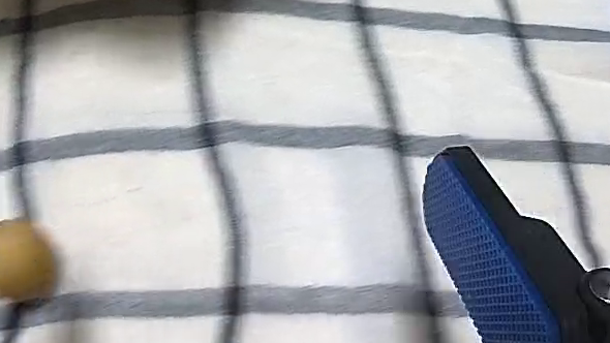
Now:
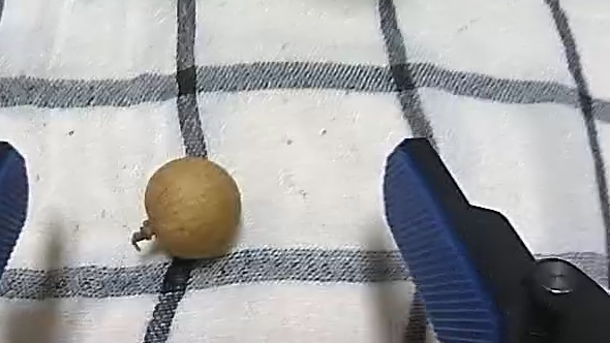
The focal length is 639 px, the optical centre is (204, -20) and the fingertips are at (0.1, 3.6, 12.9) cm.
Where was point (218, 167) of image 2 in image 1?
[38, 226]
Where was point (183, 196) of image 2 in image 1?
[2, 251]
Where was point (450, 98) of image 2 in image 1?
[255, 150]
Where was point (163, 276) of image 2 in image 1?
[6, 316]
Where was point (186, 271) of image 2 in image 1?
[23, 311]
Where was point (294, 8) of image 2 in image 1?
[113, 82]
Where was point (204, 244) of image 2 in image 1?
[27, 289]
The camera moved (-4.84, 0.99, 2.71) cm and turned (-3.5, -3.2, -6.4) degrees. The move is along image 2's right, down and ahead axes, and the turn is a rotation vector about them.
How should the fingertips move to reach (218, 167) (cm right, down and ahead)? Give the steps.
In image 1: (38, 226)
Lens distortion: too large to triangulate
Depth by eye ≈ 14.3 cm
Right of the camera = (x − centre x) × depth / focal length = (218 − 204) × 14.3 / 639 = 0.3 cm
Down from the camera = (y − centre y) × depth / focal length = (167 − (-20)) × 14.3 / 639 = 4.2 cm
Offset = (right, down, depth) − fingertips = (0.3, 4.2, 14.3) − (0.1, 3.6, 12.9) = (0.2, 0.6, 1.4) cm
Is that point where the fingertips would close? maybe
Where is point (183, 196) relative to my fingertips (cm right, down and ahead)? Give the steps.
In image 1: (2, 251)
Lens distortion: too large to triangulate
Depth by eye ≈ 13.4 cm
Right of the camera ≈ -0.5 cm
Down from the camera ≈ 4.7 cm
Offset = (right, down, depth) − fingertips = (-0.5, 4.7, 13.4) − (0.1, 3.6, 12.9) = (-0.6, 1.1, 0.5) cm
Is that point where the fingertips would close? maybe
